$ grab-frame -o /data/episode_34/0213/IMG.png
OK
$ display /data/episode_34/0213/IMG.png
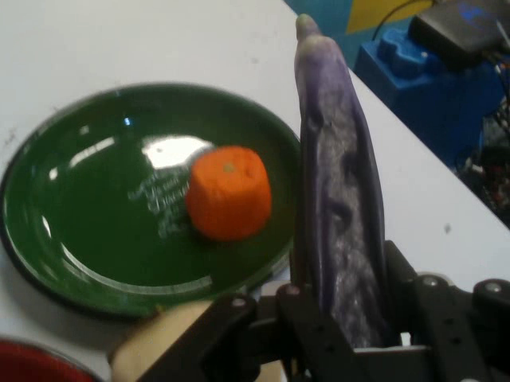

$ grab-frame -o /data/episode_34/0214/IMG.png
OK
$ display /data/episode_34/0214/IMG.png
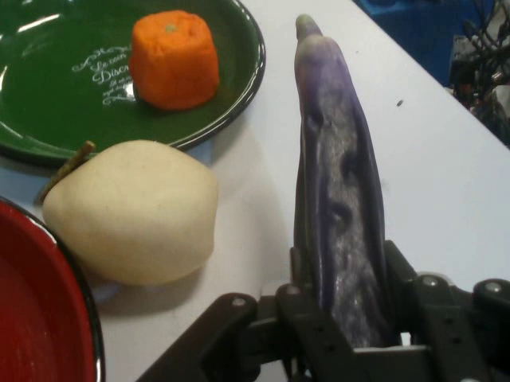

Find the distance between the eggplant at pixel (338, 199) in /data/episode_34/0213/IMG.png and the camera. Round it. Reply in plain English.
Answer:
It's 17 centimetres away.
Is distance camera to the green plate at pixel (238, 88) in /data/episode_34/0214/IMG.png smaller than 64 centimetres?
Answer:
yep
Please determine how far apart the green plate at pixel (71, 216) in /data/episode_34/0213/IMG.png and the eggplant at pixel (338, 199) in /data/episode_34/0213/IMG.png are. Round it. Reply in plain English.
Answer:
The distance is about 25 centimetres.
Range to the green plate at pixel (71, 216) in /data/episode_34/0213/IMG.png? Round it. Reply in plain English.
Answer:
The depth is 36 centimetres.
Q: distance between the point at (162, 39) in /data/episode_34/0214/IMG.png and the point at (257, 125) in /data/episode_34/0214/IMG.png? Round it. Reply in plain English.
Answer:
About 9 centimetres, straight-line.
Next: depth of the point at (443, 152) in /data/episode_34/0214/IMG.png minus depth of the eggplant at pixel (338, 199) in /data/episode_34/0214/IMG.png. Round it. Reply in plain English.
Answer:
About 18 centimetres.
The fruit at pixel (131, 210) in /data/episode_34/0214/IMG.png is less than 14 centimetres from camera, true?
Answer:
nope
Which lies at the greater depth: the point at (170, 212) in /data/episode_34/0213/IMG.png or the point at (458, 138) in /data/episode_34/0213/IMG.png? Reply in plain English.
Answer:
Probably the point at (458, 138) in /data/episode_34/0213/IMG.png.
